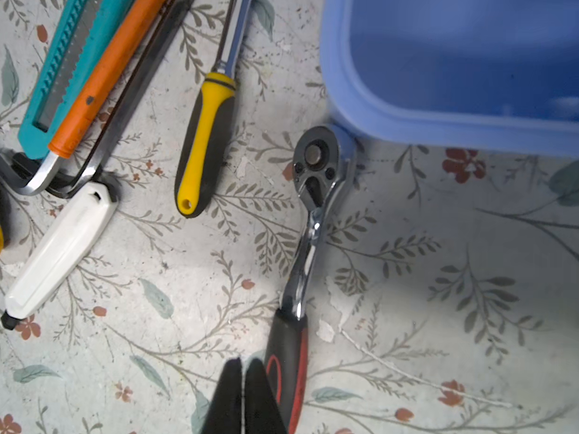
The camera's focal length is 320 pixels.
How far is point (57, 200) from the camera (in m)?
0.182
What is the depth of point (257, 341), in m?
0.168
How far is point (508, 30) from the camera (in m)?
0.142
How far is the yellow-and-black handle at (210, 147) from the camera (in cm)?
15.2
